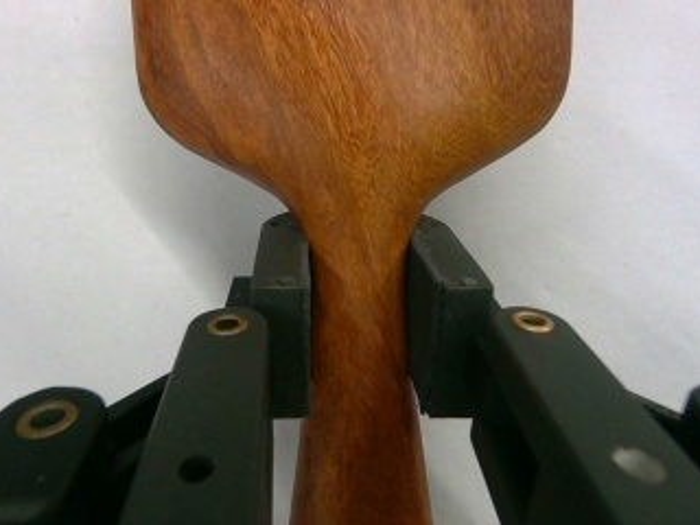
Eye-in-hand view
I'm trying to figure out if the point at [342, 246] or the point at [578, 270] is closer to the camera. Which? the point at [342, 246]
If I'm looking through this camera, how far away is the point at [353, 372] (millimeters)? It's roughly 88 millimeters from the lens.
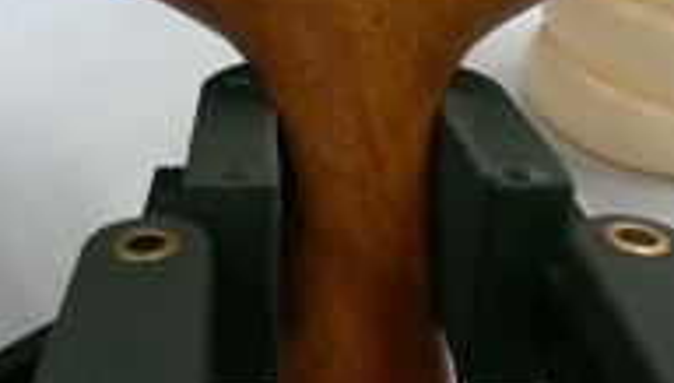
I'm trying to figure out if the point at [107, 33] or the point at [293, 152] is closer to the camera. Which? the point at [293, 152]
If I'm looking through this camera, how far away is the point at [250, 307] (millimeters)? It's roughly 81 millimeters from the lens.
